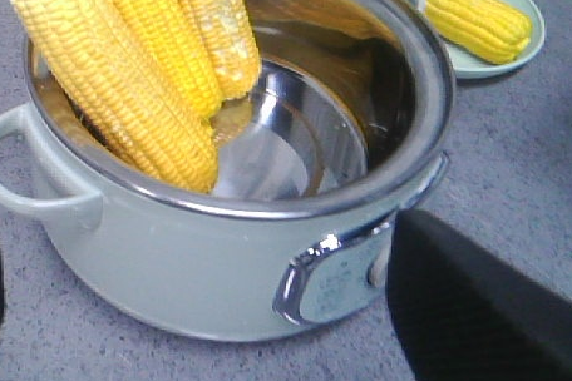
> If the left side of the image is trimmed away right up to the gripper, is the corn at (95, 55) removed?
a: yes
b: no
a: yes
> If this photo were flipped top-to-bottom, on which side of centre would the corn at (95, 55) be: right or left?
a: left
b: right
a: left
